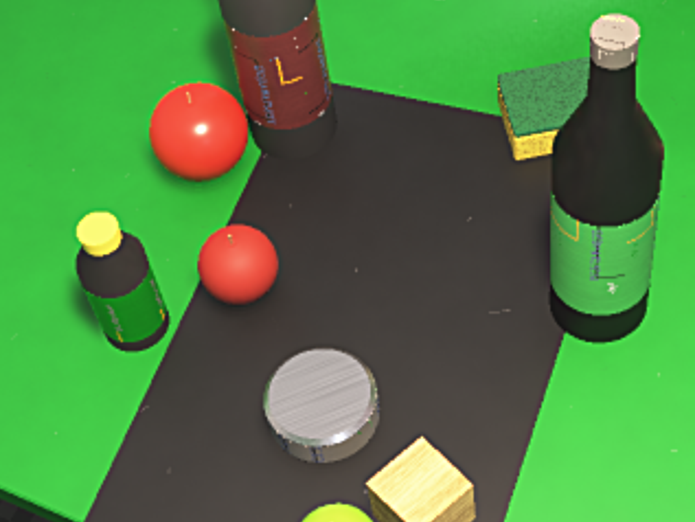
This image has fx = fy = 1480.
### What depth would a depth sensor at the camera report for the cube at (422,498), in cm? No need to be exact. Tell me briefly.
I'd say 102 centimetres.

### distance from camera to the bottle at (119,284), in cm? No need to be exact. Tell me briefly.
111 centimetres from the camera.

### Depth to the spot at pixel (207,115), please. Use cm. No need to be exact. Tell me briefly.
It's 122 centimetres away.

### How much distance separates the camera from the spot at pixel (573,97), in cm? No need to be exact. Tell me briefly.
124 centimetres from the camera.

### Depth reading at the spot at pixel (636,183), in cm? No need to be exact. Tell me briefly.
99 centimetres, roughly.

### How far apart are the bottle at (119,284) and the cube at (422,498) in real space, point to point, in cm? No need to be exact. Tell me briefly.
I'd say 28 centimetres.

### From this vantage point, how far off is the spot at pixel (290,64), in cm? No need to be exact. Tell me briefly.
Roughly 119 centimetres from the viewpoint.

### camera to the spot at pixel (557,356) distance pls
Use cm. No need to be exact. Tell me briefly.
Close to 114 centimetres.

